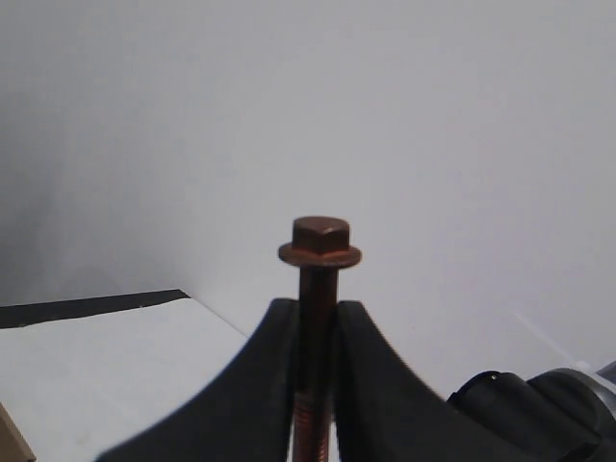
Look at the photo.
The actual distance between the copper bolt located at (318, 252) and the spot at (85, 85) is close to 101.8 centimeters.
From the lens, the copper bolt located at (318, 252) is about 11.0 centimeters away.
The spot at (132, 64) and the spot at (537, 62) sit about 72.2 centimeters from each other.
